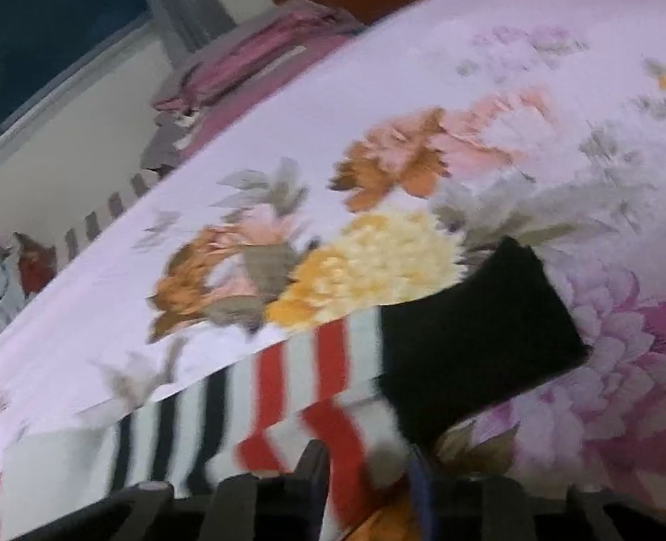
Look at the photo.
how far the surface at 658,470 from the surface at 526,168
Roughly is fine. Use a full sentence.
In the real scene, the surface at 658,470 and the surface at 526,168 are separated by 19 centimetres, point to point.

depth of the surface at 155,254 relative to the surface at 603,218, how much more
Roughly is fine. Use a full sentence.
The range offset of the surface at 155,254 beyond the surface at 603,218 is 21 centimetres.

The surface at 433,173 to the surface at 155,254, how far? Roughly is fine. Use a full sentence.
From the surface at 433,173 to the surface at 155,254 it is 25 centimetres.

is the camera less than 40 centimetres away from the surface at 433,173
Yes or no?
Yes.

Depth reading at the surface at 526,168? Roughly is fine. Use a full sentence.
The image puts the surface at 526,168 at a depth of 28 centimetres.

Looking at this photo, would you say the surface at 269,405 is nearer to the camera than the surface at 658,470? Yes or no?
No.

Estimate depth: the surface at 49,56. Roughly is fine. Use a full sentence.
The surface at 49,56 lies at roughly 154 centimetres from the camera.

